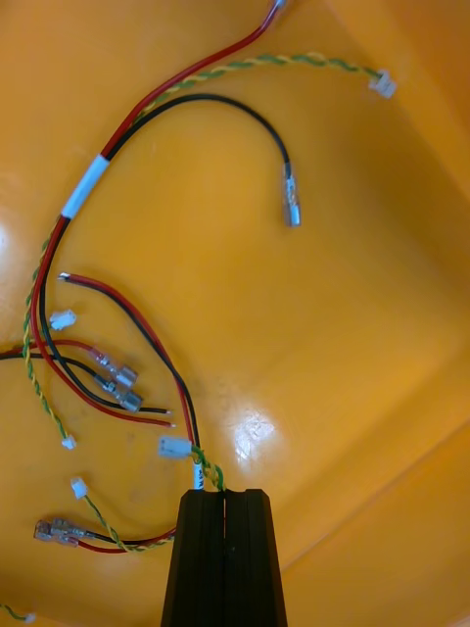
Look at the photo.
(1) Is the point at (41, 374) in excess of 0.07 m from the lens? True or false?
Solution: true
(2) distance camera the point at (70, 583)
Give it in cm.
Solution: around 20.6 cm
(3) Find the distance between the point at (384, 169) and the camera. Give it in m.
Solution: around 0.142 m
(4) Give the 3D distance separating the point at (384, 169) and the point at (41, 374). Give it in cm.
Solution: around 15.3 cm
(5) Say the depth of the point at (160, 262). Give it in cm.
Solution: around 14.3 cm
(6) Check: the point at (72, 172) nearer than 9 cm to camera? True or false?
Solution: false
